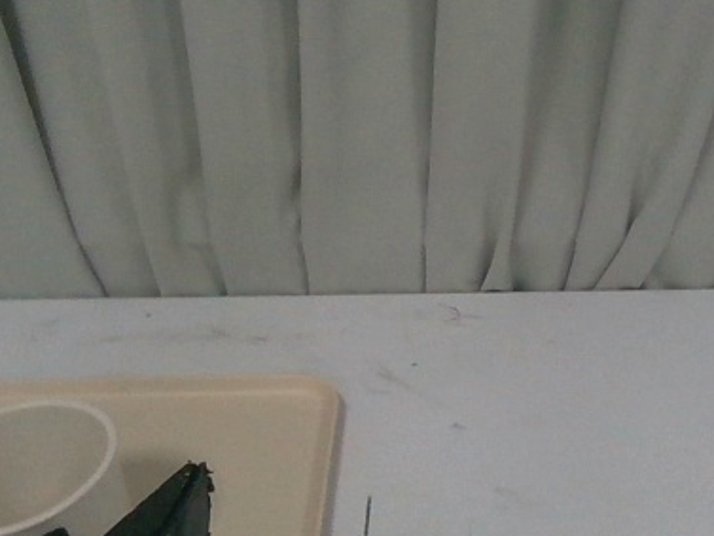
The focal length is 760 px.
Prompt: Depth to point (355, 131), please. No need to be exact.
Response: 0.56 metres.

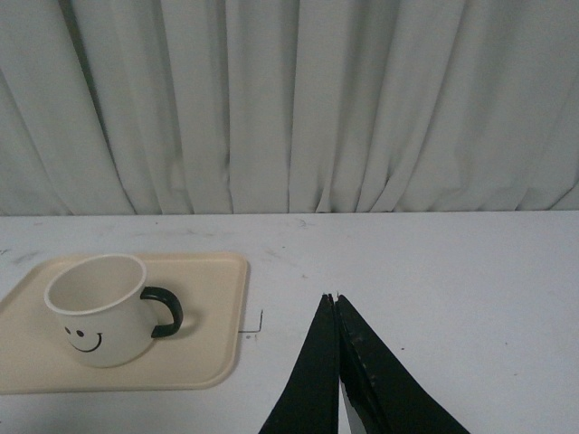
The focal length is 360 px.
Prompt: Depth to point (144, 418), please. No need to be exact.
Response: 0.34 metres.

